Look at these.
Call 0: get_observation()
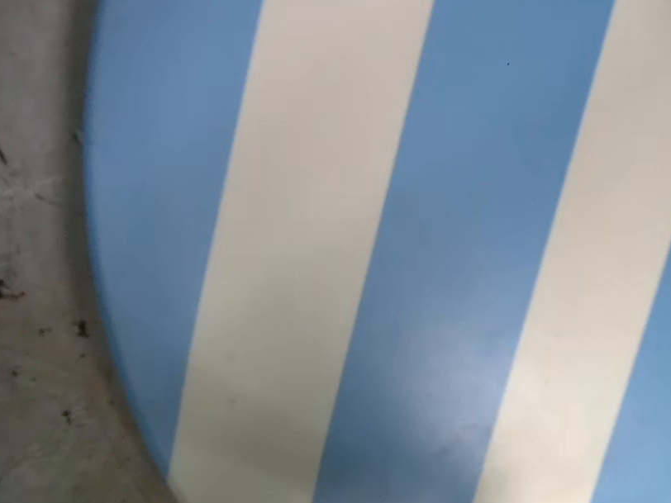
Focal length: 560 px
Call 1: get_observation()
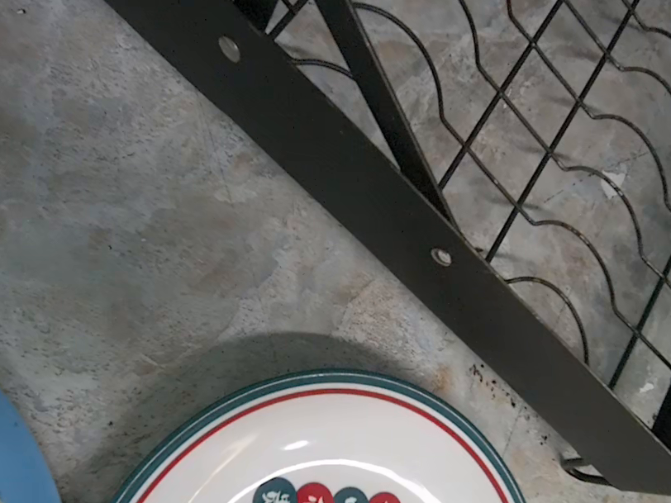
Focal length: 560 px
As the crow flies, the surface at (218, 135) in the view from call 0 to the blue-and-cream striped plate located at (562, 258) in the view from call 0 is 7.0 centimeters.
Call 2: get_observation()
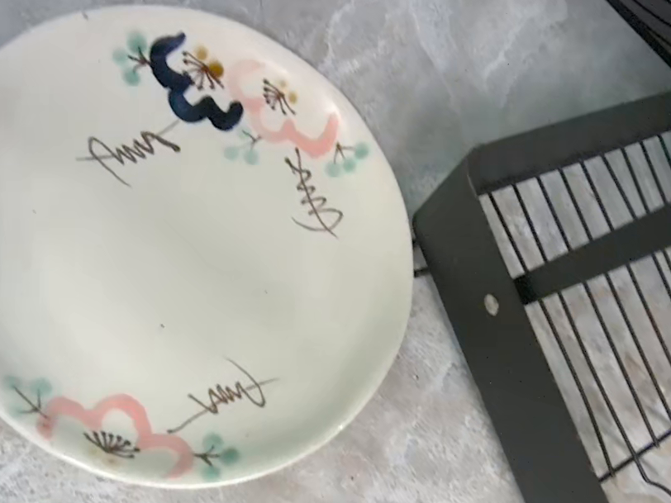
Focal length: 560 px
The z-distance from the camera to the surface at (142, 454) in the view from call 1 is 20.4 centimeters.
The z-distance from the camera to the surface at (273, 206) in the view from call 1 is 24.8 centimeters.
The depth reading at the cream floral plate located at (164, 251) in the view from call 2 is 25.0 centimeters.
